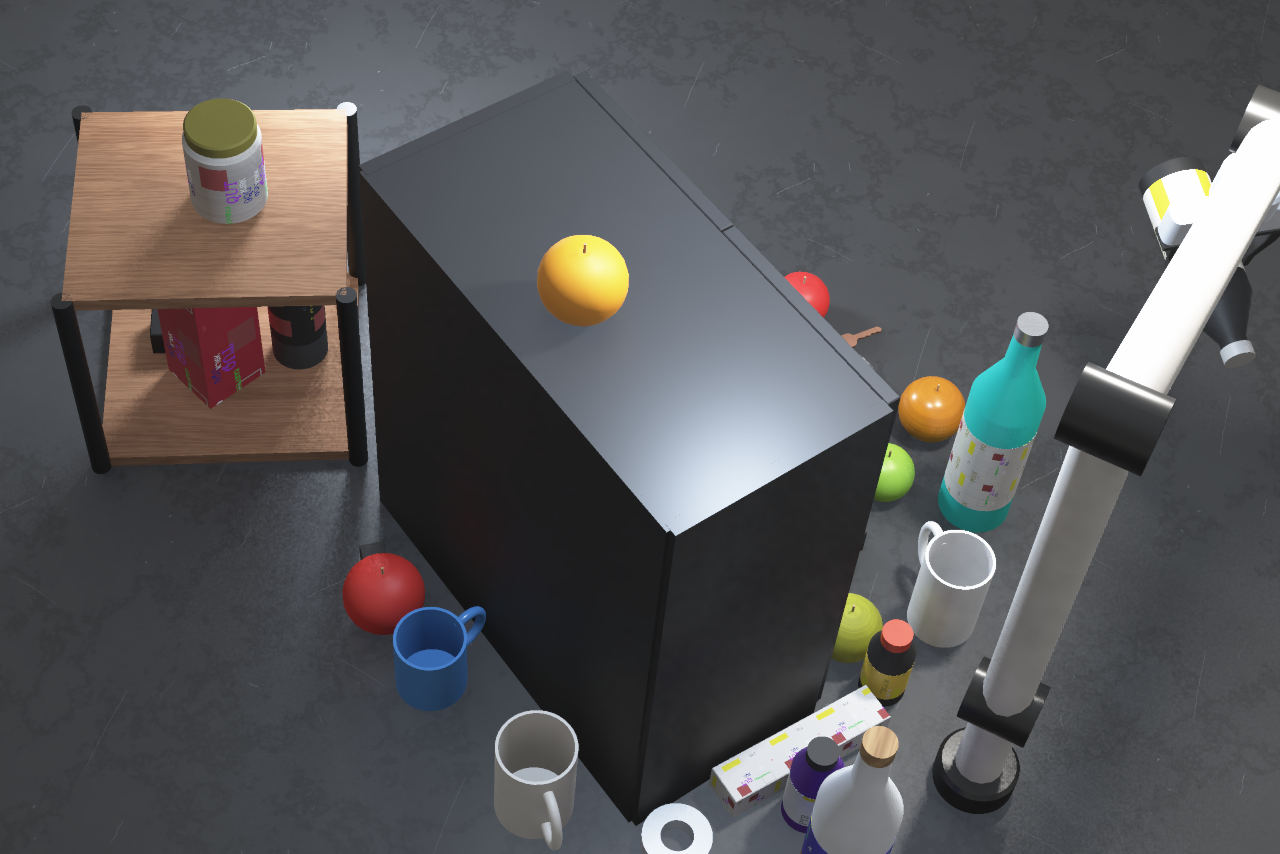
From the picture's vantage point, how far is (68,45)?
8.462 ft

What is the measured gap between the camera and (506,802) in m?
1.949

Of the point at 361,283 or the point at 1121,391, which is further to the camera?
the point at 361,283

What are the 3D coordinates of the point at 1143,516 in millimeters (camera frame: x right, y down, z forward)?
(539, 96, 2257)

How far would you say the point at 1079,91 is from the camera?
264.3cm

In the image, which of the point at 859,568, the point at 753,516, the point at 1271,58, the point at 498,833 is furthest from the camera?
the point at 1271,58

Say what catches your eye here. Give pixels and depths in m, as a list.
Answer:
- box (779, 750): 2.022 m
- key (860, 336): 2.378 m

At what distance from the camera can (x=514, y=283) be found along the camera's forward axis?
174.6 cm

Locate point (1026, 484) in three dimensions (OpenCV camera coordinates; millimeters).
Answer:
(417, 62, 2272)

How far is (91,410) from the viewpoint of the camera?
6.955 ft

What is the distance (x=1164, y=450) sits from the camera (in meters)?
2.312

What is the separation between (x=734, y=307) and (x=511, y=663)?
51.7cm

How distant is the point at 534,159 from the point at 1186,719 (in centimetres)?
87.3

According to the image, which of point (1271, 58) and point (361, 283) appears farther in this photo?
point (1271, 58)

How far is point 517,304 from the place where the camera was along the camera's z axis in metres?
1.733

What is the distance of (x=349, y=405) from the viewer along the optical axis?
84.51 inches

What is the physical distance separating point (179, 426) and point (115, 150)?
0.992ft

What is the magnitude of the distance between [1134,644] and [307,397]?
906 millimetres
